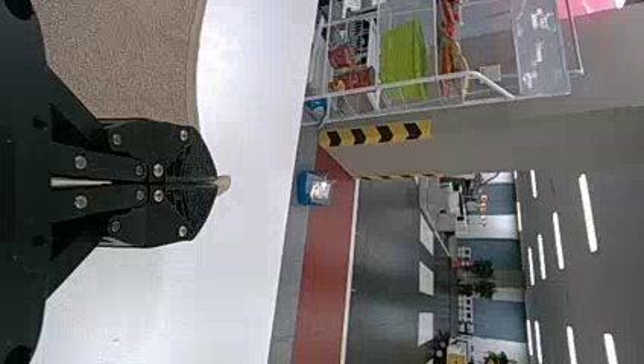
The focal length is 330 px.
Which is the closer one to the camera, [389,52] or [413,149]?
[389,52]

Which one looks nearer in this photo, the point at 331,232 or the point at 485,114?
the point at 485,114

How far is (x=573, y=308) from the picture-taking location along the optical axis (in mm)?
6269

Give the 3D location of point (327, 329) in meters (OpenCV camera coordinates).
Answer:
(0.002, 1.120, 2.460)

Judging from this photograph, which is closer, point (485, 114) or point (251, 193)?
point (251, 193)

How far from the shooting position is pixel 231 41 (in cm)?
40.4

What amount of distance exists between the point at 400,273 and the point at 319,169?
300.4cm

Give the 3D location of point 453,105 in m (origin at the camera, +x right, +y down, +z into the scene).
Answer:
(0.631, -0.376, 1.643)

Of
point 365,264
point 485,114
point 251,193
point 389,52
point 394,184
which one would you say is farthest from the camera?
point 394,184

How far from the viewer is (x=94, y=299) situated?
0.246 metres

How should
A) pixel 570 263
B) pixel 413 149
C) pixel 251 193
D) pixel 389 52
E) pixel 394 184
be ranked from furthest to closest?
pixel 570 263, pixel 394 184, pixel 413 149, pixel 389 52, pixel 251 193

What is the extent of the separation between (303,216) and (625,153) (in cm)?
212.2

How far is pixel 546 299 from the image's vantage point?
339.07 inches

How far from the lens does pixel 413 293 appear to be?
5.728m

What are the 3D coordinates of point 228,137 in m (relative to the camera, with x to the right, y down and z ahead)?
(-0.116, -0.051, 0.389)

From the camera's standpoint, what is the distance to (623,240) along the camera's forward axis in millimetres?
4058

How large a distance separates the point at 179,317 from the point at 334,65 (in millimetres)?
1627

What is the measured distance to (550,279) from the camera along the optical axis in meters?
7.997

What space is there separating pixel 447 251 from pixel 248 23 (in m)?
11.516

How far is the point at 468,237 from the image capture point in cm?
1292.9

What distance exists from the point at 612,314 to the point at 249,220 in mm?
6005

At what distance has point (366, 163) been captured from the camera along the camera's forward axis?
268.8cm

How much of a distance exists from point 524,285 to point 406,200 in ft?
31.298
